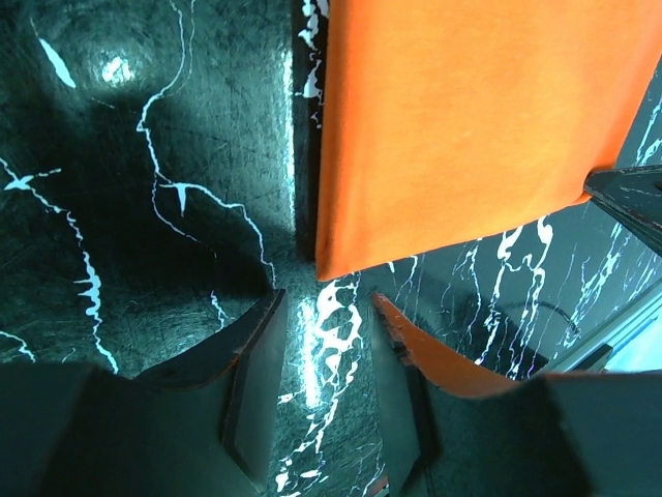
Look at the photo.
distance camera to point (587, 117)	21.1 cm
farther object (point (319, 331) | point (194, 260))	point (319, 331)
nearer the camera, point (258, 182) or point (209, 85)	point (209, 85)
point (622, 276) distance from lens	42.7 cm
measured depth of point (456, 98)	15.0 cm
